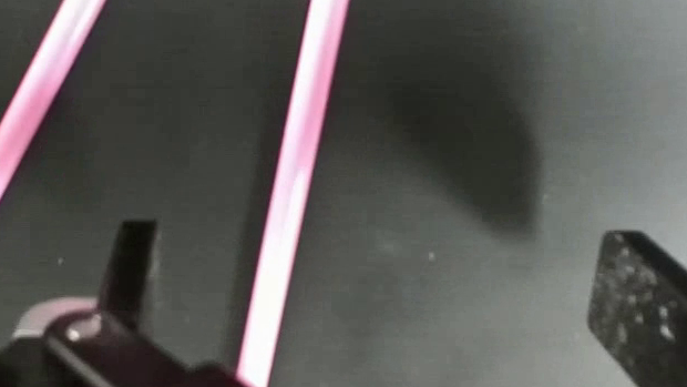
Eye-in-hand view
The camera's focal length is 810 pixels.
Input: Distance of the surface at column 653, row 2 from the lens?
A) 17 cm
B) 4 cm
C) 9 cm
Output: A)
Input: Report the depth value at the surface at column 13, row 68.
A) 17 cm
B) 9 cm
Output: A)
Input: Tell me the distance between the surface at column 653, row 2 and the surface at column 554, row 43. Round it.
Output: 2 cm.
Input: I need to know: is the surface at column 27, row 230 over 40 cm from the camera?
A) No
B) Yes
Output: A)
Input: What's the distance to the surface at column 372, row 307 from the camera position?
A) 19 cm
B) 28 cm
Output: A)
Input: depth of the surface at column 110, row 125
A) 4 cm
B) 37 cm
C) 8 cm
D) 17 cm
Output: D)
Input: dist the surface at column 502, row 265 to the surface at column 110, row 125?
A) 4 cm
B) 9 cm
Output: B)
